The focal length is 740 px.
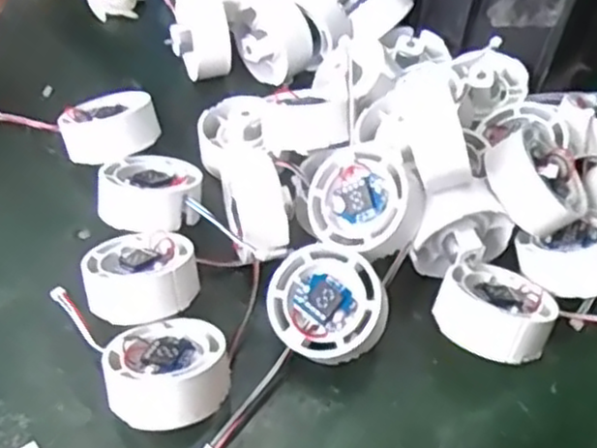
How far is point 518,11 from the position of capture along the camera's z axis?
453mm

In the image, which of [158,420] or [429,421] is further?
[429,421]

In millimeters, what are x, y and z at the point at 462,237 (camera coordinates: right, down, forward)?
(84, 7, 377)

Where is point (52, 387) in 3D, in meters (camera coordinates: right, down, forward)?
(-0.117, 0.078, 0.347)

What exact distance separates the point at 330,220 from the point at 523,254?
0.104 meters

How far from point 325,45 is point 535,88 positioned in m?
0.134

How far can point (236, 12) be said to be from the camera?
480mm

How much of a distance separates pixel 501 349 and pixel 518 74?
21.2 cm

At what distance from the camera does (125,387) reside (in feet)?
1.023

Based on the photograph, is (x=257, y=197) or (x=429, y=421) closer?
(x=429, y=421)

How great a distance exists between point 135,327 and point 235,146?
0.138 m

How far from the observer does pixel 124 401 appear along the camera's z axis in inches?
12.30

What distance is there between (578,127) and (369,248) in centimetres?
15.7

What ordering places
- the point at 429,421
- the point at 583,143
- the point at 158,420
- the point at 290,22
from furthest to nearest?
the point at 290,22
the point at 583,143
the point at 429,421
the point at 158,420

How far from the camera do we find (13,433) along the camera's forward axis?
0.330 meters

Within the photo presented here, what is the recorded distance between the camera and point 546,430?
343 mm

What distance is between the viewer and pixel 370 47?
1.578 ft

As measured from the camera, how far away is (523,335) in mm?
339

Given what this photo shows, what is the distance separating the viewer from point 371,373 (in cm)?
36.7

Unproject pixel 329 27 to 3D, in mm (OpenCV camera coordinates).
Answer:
(20, -126, 473)

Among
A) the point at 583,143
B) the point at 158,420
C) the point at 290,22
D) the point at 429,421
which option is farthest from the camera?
the point at 290,22

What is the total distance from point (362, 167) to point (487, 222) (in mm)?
72

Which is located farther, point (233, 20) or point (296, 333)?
point (233, 20)
